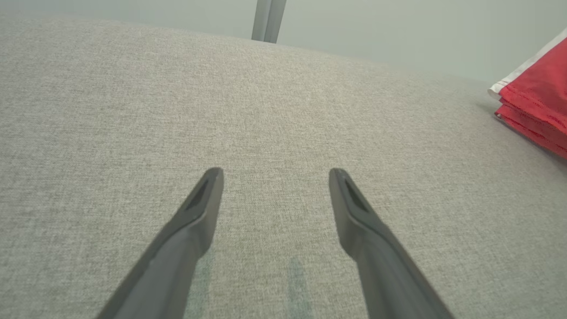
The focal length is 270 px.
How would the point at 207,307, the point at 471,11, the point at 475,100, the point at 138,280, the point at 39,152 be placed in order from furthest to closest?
the point at 471,11, the point at 475,100, the point at 39,152, the point at 207,307, the point at 138,280

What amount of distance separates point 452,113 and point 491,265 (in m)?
0.207

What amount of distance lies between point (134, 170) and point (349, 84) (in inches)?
9.64

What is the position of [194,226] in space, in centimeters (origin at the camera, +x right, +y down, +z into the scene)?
(-2.6, 1.9, 7.5)

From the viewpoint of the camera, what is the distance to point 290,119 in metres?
0.223

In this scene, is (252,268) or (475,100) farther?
(475,100)

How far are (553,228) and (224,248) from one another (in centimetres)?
27.0

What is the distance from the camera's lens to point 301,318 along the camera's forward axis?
124 mm

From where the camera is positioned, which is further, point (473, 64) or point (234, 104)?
point (473, 64)

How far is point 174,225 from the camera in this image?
0.244 feet

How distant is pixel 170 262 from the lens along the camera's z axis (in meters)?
0.066

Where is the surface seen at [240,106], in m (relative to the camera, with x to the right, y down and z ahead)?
(-0.036, -0.046, 0.220)

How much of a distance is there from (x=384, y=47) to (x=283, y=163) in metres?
0.725

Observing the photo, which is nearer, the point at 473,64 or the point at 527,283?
the point at 527,283

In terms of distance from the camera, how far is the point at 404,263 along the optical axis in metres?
0.067

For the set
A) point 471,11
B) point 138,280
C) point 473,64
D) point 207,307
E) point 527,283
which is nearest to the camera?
point 138,280

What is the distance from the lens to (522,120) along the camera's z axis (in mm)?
332

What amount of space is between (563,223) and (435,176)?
12.8 cm

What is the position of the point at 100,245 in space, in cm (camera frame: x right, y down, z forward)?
(-8.7, 4.1, 11.9)

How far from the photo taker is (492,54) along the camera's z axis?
84.6cm

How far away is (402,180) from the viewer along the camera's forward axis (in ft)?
0.677

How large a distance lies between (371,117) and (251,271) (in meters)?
0.192

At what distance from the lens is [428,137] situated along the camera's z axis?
0.263 meters
